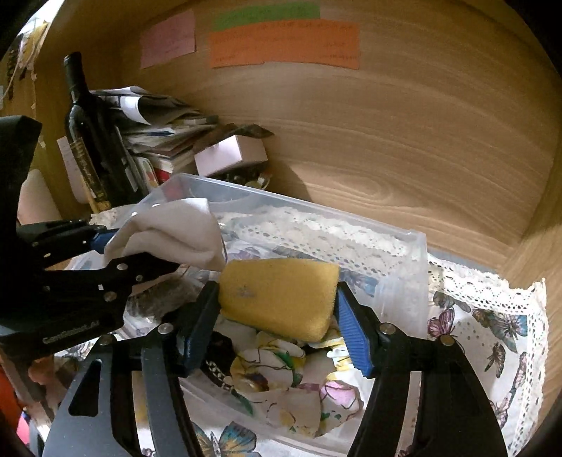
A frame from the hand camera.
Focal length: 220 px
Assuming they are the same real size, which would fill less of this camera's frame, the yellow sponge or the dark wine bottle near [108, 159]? the dark wine bottle
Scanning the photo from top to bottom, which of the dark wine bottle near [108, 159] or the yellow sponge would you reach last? the yellow sponge
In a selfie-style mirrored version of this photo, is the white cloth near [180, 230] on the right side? yes
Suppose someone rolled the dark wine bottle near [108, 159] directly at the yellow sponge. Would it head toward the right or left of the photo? right
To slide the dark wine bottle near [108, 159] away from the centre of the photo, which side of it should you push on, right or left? right
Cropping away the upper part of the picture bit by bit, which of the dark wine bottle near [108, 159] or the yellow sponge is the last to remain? the yellow sponge
